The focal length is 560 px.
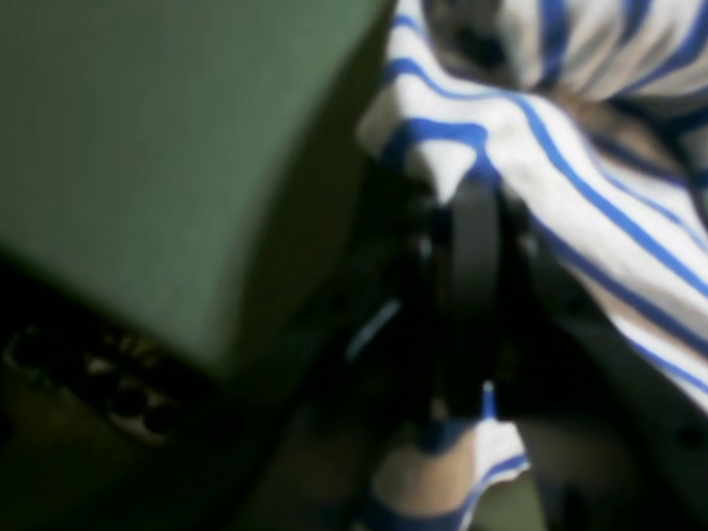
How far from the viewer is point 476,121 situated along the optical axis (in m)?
0.118

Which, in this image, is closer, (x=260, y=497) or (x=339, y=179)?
(x=260, y=497)

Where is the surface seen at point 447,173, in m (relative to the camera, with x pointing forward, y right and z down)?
(0.110, 0.019, -0.018)

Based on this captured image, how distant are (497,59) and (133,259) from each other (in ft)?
0.308

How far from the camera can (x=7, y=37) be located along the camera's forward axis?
0.131 m

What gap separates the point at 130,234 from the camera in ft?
0.447

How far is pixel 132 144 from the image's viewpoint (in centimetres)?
13.6

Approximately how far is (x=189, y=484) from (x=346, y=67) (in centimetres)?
11.4

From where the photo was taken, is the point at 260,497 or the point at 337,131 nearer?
the point at 260,497

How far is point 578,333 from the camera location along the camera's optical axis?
0.241 ft

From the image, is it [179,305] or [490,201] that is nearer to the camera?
[490,201]

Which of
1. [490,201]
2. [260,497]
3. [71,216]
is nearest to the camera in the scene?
[260,497]

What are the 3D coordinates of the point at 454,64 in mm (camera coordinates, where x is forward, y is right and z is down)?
(124, 23, -46)

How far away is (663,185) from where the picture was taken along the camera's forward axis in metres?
0.136

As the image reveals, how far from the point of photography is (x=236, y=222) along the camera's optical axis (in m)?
0.141

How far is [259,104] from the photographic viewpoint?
0.142 m

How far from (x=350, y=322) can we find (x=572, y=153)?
7.6 cm

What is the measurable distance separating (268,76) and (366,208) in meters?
0.040

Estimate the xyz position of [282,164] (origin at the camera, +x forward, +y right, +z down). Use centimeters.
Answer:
(14.4, -1.7, -2.5)

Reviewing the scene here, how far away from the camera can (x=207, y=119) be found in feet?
0.458

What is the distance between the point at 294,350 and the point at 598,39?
0.319 ft

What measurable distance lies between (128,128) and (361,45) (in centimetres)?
5.9

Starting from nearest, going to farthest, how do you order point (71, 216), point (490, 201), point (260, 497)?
point (260, 497)
point (490, 201)
point (71, 216)
